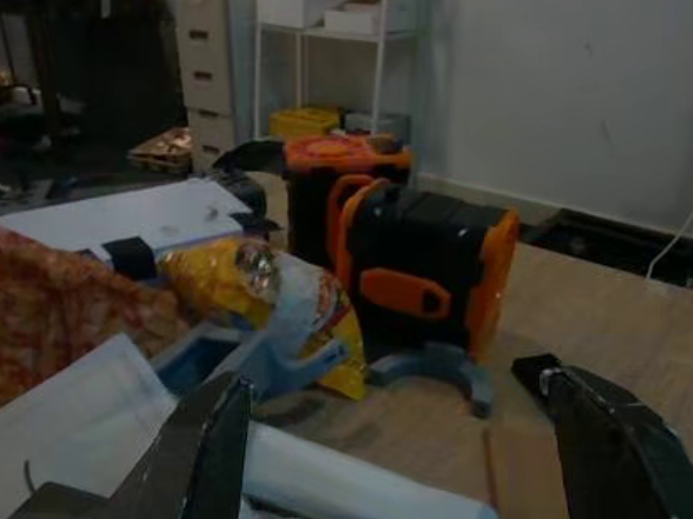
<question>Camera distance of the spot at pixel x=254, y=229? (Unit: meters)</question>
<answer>0.398</answer>
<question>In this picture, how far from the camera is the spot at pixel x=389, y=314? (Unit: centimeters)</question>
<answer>35.8</answer>
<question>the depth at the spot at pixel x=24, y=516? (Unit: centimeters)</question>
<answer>19.1</answer>
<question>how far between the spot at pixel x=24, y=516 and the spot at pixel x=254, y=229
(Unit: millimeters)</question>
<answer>230</answer>
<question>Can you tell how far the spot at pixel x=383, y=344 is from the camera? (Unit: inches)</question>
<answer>14.3</answer>
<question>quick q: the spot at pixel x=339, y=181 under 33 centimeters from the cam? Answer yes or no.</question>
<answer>No.</answer>
